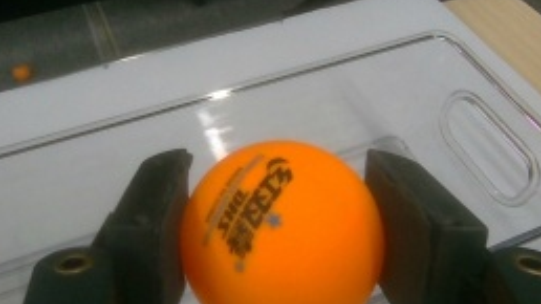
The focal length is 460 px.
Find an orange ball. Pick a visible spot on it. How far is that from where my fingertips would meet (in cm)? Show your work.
Where the fingertips would meet: pixel (272, 181), depth ~ 11.2 cm
Orange ball: pixel (282, 223), depth ~ 7.5 cm
Forward = object depth - fingertip depth = 7.5 - 11.2 = -3.7 cm
Right of the fingertips ~ -0.1 cm
Down from the fingertips ~ 0.5 cm
Total distance = sqrt(forward**2 + right**2 + down**2) = sqrt((-3.7)**2 + (-0.1)**2 + 0.5**2) = 3.7 cm
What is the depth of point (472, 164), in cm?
21.7
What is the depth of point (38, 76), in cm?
115.7
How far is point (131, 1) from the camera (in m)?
1.35
